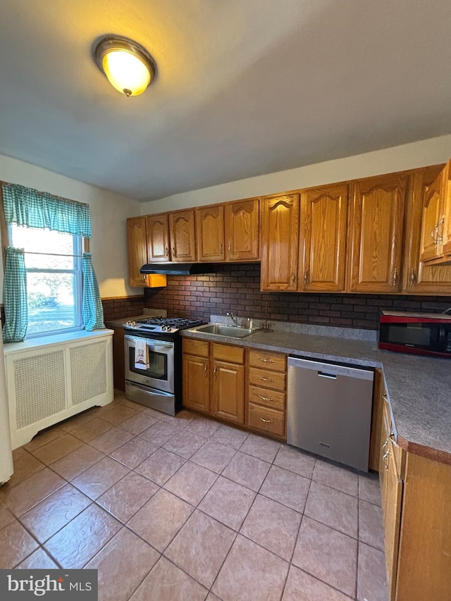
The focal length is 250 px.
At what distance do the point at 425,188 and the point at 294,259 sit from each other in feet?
3.42

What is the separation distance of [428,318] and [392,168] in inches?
51.5

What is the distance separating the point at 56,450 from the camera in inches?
82.9

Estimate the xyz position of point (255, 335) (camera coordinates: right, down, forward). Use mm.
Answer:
(303, 356, 2479)

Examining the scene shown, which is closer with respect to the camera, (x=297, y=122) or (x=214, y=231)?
(x=297, y=122)

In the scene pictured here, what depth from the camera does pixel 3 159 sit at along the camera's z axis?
89.6 inches

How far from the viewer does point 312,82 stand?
54.8 inches

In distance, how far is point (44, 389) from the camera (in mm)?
2311

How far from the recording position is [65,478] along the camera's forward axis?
1.81 meters

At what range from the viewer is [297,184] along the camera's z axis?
2.53 metres

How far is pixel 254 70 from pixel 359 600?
105 inches

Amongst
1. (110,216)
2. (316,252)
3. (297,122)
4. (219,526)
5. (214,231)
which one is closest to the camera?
(219,526)

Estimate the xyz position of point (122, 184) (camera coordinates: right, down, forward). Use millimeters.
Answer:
(-1231, -1396, 2945)

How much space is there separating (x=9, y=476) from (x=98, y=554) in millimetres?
971

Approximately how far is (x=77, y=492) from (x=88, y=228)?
2591 millimetres

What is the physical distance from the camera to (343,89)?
1436 mm

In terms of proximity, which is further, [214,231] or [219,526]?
[214,231]

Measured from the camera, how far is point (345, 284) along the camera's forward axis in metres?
2.08

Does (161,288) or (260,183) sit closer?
(260,183)

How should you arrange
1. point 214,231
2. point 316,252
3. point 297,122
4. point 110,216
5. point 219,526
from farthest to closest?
point 110,216 → point 214,231 → point 316,252 → point 297,122 → point 219,526

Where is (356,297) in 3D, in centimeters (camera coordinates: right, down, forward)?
(124, -3, 231)

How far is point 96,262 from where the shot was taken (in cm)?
312

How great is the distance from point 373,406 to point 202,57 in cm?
238
